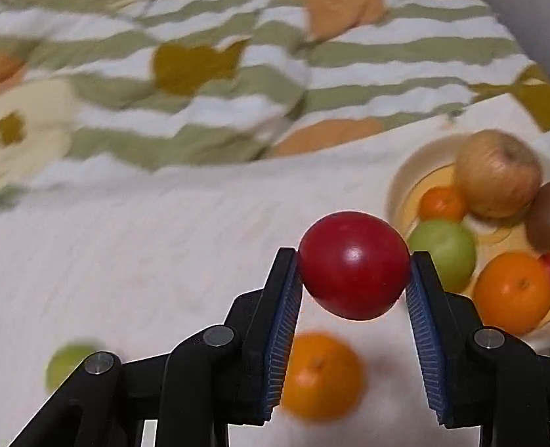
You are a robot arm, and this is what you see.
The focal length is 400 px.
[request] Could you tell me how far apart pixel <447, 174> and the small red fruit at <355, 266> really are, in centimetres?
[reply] 26 cm
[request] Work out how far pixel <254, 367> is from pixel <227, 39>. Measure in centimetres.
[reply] 77 cm
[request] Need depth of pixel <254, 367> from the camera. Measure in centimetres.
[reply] 8 cm
